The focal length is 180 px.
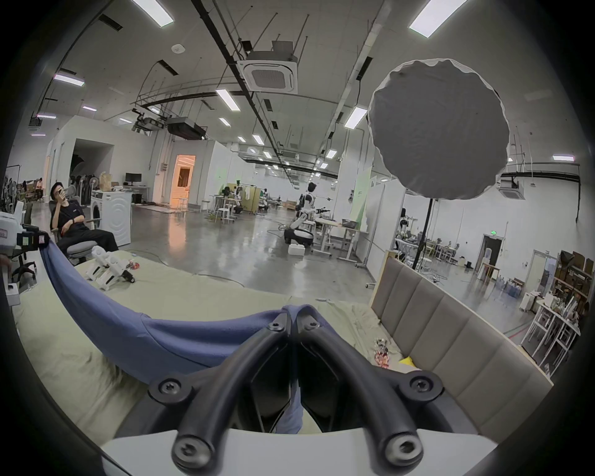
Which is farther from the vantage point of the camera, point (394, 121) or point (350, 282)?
point (350, 282)

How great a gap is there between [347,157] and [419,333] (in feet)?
19.491

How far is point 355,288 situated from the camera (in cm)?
238.1

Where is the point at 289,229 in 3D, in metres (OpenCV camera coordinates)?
(-0.193, -0.203, 4.068)

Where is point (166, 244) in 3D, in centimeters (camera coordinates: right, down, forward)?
(-225.3, 10.0, 247.0)

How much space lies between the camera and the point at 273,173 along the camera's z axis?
6964 millimetres

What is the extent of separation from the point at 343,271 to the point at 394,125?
2.640m

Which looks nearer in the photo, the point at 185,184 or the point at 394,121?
the point at 394,121

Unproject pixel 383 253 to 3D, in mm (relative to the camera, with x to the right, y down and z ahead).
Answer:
(1345, 234, 2566)

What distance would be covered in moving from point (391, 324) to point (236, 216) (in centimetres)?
604.2

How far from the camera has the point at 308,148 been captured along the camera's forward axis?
7400 millimetres

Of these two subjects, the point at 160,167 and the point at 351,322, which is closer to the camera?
the point at 351,322

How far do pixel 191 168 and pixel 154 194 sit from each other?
188.5cm

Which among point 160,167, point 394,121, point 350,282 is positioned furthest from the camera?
point 160,167

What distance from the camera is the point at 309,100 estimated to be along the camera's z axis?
4.960 m

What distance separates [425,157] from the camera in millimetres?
728

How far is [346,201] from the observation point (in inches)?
221.98

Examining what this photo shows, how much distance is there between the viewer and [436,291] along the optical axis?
1.768 ft

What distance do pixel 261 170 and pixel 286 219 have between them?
237.2 cm

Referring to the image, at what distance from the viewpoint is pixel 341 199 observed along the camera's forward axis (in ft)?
18.550

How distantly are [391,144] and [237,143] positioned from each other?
7.855 meters

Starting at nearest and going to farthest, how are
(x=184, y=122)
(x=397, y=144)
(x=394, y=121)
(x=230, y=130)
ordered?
(x=394, y=121), (x=397, y=144), (x=184, y=122), (x=230, y=130)

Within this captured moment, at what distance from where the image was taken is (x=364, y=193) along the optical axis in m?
3.513
